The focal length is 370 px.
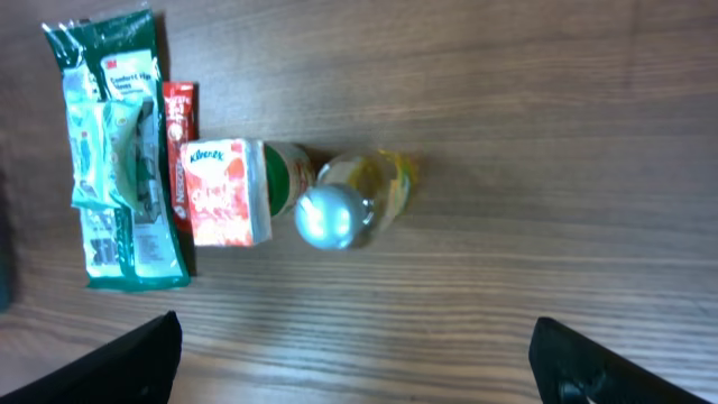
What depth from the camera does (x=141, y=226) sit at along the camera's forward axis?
39.8 centimetres

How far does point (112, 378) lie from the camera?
2.71 inches

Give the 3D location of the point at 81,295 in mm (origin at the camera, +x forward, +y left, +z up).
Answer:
(458, 348, -120)

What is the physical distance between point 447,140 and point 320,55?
0.453 feet

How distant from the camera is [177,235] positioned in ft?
1.299

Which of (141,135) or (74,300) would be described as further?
(74,300)

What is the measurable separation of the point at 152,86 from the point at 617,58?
1.374ft

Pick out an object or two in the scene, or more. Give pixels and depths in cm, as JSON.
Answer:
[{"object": "red carton", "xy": [224, 192], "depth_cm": 24.4}]

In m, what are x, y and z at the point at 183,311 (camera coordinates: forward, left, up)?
(0.414, 0.197, -0.126)

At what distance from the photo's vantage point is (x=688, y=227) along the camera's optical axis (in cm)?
26.9

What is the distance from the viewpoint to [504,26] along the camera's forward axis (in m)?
0.285

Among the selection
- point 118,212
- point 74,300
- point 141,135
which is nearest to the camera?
point 141,135

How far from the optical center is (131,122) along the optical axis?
36.4 cm

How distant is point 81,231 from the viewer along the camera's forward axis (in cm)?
44.2

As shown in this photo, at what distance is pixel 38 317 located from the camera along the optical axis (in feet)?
1.596

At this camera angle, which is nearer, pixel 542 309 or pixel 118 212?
pixel 542 309

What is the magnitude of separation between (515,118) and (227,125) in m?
0.269

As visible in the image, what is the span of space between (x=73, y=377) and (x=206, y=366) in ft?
1.337
